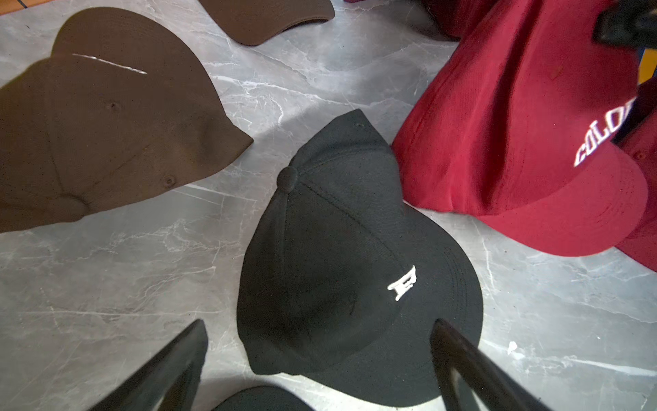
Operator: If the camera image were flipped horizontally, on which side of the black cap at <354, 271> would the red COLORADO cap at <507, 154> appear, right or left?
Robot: left
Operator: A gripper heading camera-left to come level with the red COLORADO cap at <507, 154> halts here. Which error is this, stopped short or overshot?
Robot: overshot
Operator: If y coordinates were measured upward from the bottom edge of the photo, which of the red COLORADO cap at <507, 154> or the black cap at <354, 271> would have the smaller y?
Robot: the black cap
